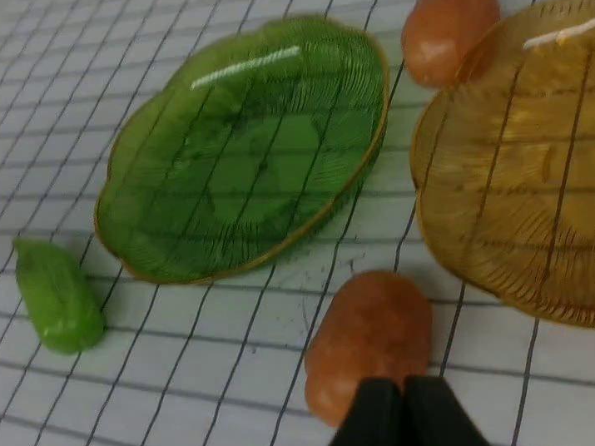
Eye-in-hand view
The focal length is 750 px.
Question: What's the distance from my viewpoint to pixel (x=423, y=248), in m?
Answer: Approximately 0.466 m.

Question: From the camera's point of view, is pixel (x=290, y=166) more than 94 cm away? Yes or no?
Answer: no

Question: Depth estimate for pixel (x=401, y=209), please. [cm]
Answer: Depth: 49.3 cm.

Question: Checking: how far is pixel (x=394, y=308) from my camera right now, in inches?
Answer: Depth: 15.6 in.

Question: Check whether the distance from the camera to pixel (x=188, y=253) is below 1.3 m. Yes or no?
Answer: yes

